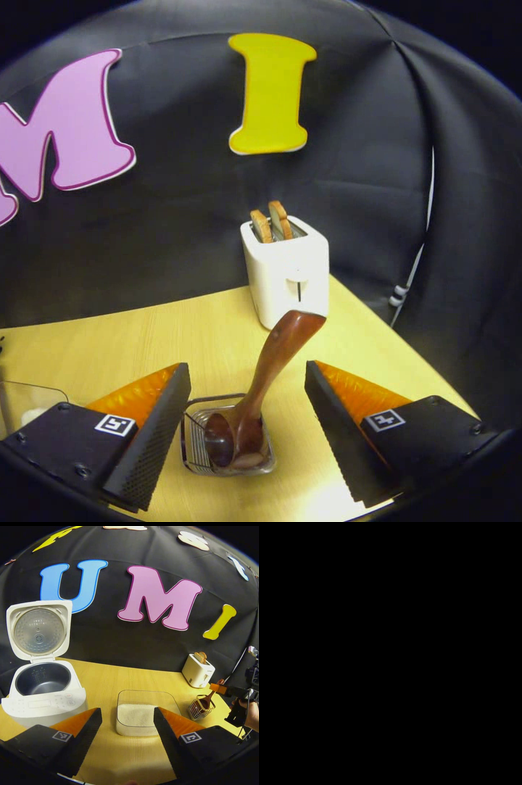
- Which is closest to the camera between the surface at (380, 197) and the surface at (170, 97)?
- the surface at (170, 97)
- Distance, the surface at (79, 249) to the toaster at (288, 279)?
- about 39.2 cm
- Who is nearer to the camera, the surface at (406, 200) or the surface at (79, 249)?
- the surface at (79, 249)
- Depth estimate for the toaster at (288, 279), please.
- about 33.5 cm
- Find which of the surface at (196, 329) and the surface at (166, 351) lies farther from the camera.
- the surface at (196, 329)
